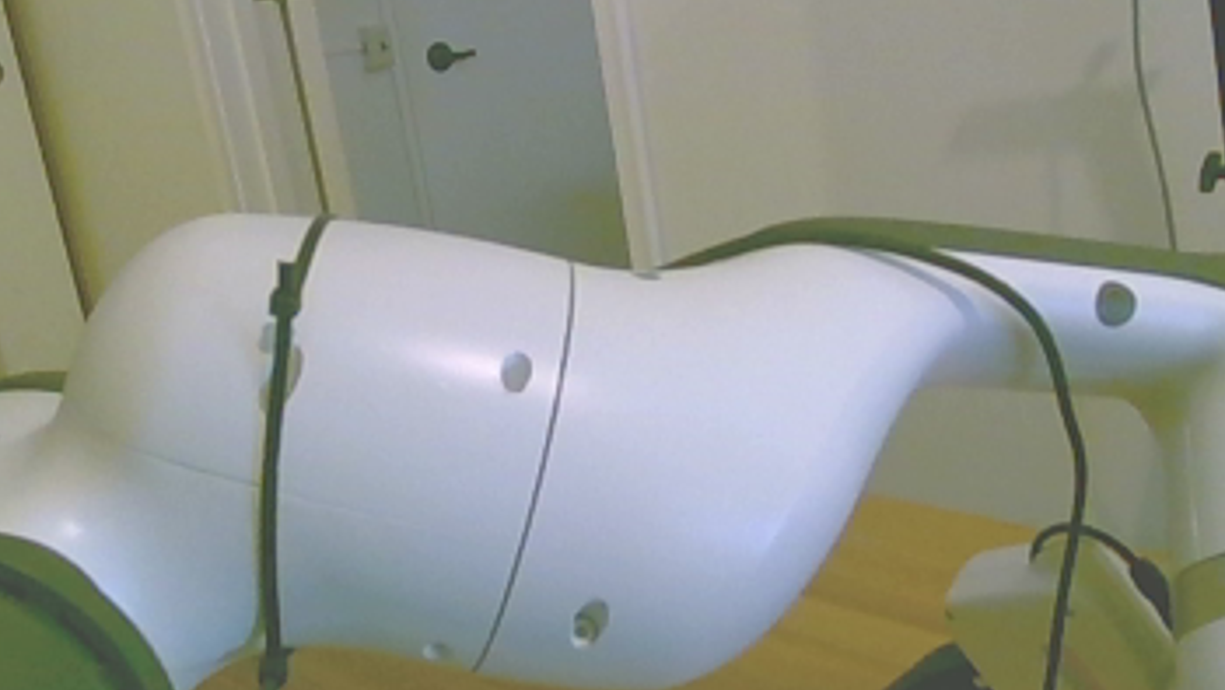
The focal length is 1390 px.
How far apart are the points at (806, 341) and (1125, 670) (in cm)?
25.6
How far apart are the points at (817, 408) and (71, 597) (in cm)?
17.4
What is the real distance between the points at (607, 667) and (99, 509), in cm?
12.1
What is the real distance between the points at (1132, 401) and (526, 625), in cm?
24.2
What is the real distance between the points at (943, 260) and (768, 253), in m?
0.055
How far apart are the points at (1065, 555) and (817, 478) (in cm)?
23.5
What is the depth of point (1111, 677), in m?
0.540
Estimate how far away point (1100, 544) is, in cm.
52.9
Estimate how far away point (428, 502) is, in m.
0.310
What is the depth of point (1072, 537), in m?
0.537
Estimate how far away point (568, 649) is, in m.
0.329
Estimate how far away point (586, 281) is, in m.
0.348
